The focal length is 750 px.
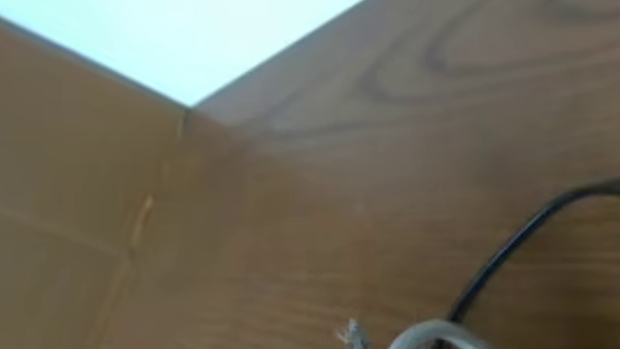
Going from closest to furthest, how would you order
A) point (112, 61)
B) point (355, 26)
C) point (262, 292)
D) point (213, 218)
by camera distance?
point (262, 292)
point (355, 26)
point (213, 218)
point (112, 61)

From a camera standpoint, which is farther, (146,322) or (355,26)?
(146,322)

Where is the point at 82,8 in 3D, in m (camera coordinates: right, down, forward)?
(-0.259, -0.192, 0.880)

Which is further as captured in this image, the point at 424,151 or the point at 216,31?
the point at 216,31

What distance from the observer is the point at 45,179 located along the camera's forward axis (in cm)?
96.9

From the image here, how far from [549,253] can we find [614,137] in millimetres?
60

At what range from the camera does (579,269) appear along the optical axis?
12.53 inches

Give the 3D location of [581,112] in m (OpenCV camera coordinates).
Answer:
(0.133, -0.030, 0.356)

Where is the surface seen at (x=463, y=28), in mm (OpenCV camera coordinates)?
(103, -97, 489)

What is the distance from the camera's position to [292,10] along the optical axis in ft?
2.37

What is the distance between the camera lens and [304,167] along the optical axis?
2.053 ft

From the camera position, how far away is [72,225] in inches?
38.49

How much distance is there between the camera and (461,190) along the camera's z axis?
1.373ft

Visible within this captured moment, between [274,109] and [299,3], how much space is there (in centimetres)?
10.8

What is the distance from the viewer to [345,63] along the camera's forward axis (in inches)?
25.20

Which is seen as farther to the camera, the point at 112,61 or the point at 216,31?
the point at 112,61

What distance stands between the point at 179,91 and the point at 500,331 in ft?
2.45

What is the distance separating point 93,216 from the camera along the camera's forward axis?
0.99 meters

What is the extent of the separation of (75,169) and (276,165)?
410 mm

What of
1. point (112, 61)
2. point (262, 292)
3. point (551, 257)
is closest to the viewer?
point (551, 257)

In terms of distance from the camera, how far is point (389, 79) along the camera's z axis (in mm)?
552

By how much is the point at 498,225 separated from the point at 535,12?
133mm

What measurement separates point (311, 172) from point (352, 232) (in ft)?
0.36
